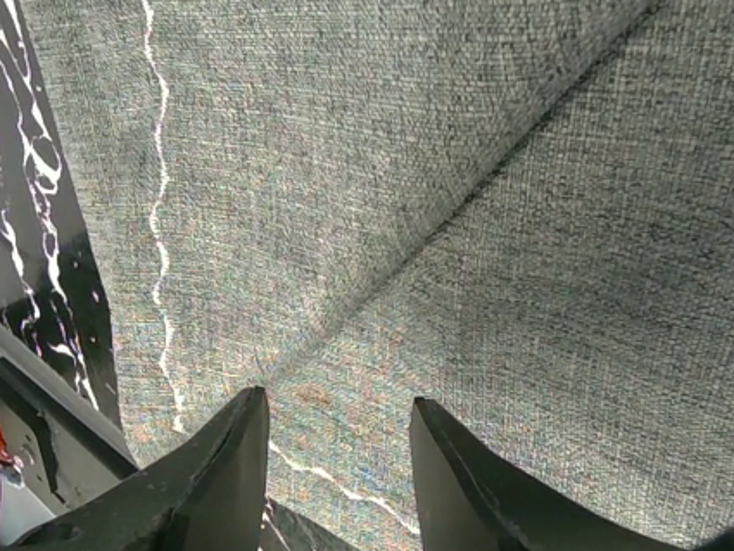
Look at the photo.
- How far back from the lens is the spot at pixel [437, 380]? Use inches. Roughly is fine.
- ~7 in
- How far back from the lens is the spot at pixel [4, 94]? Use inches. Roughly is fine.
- ~10 in
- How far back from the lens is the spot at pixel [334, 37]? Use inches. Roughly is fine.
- ~6 in
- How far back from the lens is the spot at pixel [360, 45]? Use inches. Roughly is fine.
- ~5 in
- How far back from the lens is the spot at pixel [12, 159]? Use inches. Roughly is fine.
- ~11 in
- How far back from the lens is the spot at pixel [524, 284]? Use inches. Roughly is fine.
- ~6 in
